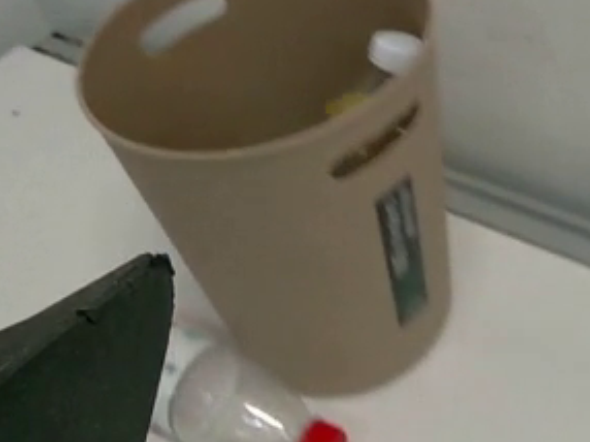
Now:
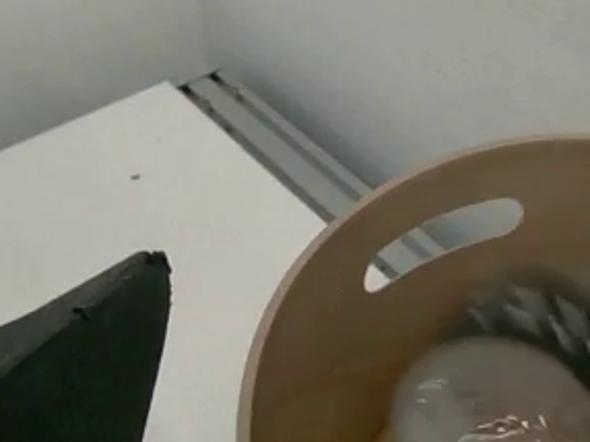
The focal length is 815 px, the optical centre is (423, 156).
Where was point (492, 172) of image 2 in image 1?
out of view
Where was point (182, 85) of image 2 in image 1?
[35, 46]
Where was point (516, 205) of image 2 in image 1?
out of view
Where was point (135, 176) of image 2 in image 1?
[16, 112]
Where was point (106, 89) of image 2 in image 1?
out of view
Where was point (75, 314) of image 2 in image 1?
on the gripper
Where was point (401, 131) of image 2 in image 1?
hidden
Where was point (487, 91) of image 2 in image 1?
out of view
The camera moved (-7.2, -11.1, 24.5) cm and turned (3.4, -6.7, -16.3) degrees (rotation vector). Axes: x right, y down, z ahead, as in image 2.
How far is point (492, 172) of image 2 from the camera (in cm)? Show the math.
Match in image 1: out of view, so can't triangulate
Depth by eye ≈ 26.4 cm
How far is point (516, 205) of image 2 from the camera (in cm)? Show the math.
Match in image 1: out of view, so can't triangulate
Depth by eye ≈ 28.2 cm
